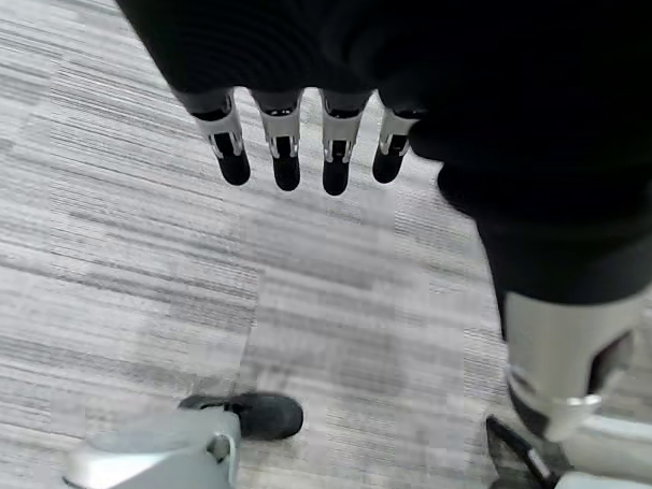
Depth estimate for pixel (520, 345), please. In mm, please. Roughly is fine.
approximately 65 mm

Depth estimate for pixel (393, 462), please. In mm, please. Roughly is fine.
approximately 530 mm

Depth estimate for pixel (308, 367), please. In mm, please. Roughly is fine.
approximately 555 mm

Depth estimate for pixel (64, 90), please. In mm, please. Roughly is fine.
approximately 647 mm

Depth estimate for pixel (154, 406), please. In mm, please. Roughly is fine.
approximately 503 mm

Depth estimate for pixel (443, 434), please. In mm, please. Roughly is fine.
approximately 555 mm

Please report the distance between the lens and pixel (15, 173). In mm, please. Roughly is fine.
approximately 583 mm

